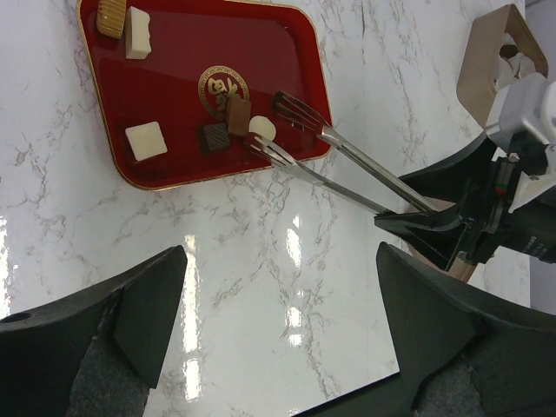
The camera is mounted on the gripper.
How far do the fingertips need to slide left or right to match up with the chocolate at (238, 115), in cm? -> About 4 cm left.
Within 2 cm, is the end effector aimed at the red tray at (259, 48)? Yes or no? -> No.
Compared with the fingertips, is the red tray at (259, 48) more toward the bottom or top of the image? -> The red tray at (259, 48) is nearer the top of the image than the fingertips.
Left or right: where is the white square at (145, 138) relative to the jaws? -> I'm going with left.
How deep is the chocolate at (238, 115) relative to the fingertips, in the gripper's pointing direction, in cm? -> Roughly 20 cm.
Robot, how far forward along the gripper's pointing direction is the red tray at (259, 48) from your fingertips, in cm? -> Roughly 29 cm ahead of the tips.
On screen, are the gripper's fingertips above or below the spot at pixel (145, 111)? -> The gripper's fingertips appear below the spot at pixel (145, 111) in the image.
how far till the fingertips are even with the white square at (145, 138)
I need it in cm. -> 14 cm forward.
